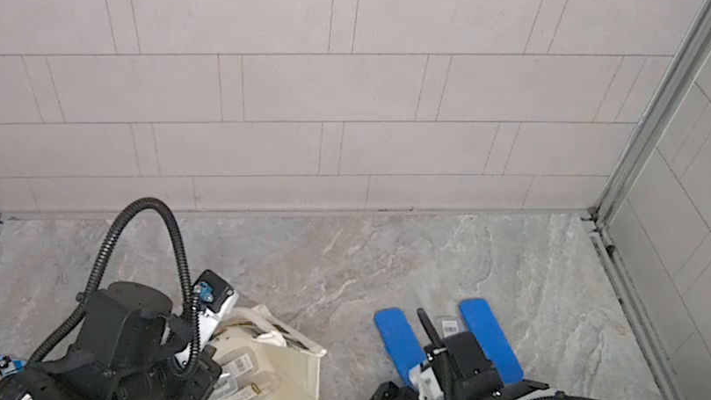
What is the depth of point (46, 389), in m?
0.49
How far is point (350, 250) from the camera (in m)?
1.17
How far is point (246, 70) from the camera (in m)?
1.02
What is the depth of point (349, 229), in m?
1.20
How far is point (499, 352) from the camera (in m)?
1.01
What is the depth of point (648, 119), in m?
1.07
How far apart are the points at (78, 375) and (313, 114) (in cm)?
70.6
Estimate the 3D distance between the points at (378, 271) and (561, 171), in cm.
39.0
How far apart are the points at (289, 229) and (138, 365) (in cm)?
69.3
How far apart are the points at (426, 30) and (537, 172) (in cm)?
37.8
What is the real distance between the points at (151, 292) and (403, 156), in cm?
73.0
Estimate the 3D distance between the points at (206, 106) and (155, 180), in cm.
18.6
